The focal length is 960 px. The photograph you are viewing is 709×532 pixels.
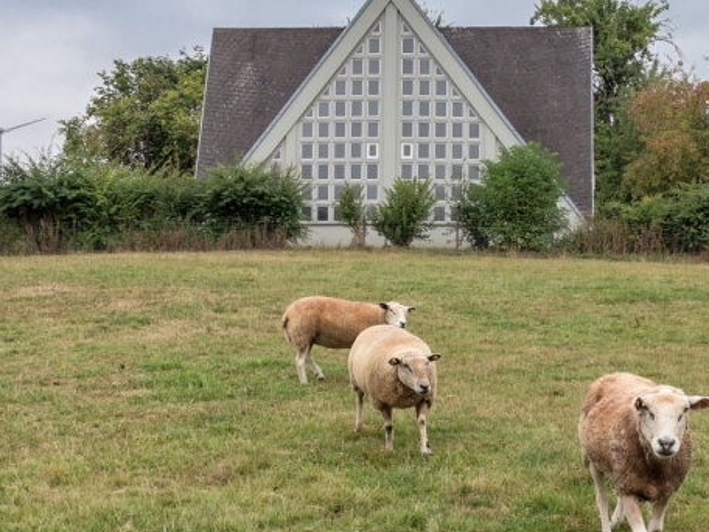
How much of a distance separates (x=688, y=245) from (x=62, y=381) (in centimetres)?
2386

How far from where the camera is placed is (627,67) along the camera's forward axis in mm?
57754

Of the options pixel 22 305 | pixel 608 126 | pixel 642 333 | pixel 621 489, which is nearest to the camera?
pixel 621 489

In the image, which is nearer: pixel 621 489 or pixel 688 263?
pixel 621 489

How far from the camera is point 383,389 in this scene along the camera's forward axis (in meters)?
8.47

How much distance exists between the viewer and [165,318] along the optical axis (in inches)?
675

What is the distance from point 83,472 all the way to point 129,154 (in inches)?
2145

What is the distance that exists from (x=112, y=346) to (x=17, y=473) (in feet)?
21.6

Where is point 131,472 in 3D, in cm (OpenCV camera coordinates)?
(-182, 168, 801)

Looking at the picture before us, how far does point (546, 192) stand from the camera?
32.6 meters

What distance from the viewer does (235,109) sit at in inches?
1757

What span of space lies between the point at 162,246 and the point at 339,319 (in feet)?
67.4

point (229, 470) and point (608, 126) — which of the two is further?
point (608, 126)

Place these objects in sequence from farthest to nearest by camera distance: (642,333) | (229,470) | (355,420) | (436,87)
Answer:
1. (436,87)
2. (642,333)
3. (355,420)
4. (229,470)

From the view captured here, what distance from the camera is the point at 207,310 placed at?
17.8 meters

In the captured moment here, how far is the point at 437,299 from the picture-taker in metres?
19.2

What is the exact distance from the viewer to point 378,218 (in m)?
34.4

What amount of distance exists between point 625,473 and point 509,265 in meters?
20.7

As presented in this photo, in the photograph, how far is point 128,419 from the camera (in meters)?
10.1

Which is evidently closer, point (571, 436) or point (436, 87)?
point (571, 436)

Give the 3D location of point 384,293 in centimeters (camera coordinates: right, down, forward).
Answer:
(63, 56, 1984)

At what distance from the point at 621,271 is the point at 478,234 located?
9.85 metres

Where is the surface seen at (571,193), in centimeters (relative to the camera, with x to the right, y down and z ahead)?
(940, -313, 4112)
